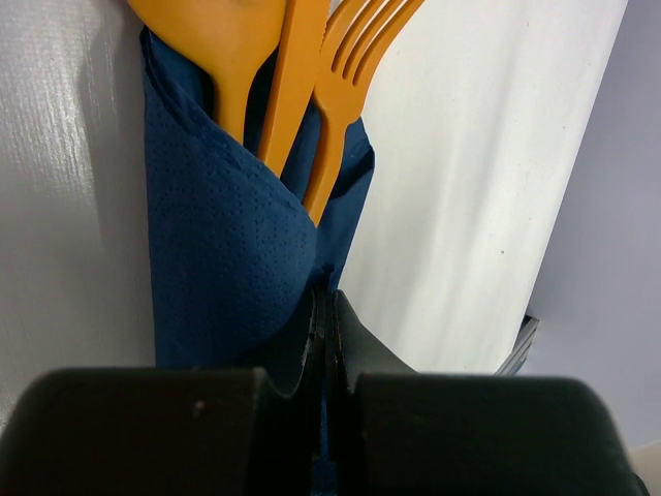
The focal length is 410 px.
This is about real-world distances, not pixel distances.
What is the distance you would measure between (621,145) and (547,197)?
180mm

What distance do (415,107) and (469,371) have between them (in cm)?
30.3

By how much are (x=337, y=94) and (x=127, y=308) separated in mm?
78

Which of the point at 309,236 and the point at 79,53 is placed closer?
the point at 79,53

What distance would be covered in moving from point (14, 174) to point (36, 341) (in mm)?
36

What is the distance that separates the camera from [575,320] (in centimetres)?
58.1

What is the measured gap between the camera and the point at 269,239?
102 mm

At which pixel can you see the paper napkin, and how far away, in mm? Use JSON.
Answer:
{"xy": [227, 258], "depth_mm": 98}

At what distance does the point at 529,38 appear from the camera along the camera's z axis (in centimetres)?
22.8

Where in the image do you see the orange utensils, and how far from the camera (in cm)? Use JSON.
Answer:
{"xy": [300, 83], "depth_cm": 9.7}

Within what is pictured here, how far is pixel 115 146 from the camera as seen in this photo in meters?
0.085

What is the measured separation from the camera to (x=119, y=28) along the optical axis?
0.078 meters

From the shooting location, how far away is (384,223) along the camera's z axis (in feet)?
0.586

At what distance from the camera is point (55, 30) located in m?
0.071

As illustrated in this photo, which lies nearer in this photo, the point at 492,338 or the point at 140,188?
the point at 140,188

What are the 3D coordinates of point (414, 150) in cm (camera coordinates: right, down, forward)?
(3.6, -4.3, 17.6)

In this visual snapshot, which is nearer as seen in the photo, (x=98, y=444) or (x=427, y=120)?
(x=98, y=444)

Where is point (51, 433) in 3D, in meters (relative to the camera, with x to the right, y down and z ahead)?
(-0.021, 0.014, 0.030)

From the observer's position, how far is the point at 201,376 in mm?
34
